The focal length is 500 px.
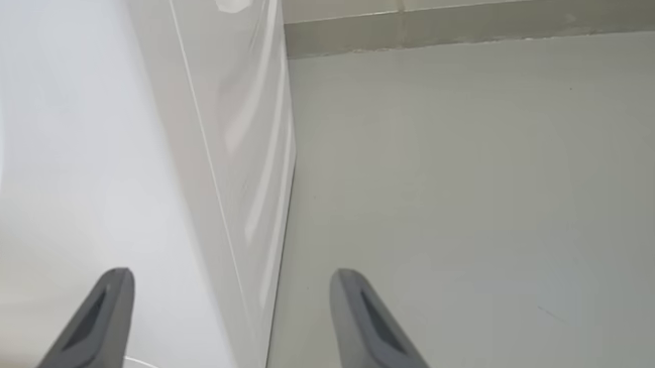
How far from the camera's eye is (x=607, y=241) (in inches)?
23.26

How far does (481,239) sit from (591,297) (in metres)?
0.116

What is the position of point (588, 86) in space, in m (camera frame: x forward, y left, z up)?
(0.826, -0.377, 0.143)

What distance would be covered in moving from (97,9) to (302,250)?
44.2cm

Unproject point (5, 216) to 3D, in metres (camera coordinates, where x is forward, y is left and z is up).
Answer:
(0.255, 0.186, -0.019)

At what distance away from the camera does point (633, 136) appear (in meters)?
0.728

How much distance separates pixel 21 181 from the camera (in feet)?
0.782

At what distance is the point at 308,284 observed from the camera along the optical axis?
55.2cm

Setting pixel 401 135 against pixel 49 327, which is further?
pixel 401 135

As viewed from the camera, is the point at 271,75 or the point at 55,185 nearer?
the point at 55,185

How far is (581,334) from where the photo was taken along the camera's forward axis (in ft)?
1.653

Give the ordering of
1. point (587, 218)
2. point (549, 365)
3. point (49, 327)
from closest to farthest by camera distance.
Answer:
1. point (49, 327)
2. point (549, 365)
3. point (587, 218)

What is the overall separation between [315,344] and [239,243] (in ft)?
0.622

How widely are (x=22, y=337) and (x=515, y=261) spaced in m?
0.490

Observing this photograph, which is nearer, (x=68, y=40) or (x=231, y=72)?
(x=68, y=40)

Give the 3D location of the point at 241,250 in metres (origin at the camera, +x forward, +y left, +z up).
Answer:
(0.364, 0.063, -0.051)

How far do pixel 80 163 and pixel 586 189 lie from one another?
23.59 inches

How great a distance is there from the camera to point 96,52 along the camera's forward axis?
0.626 ft

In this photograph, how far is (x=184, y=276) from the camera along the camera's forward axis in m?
0.283

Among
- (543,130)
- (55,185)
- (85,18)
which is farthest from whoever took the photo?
(543,130)

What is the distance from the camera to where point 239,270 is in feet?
1.169

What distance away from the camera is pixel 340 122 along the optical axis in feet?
2.615

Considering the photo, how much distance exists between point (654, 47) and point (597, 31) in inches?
3.41
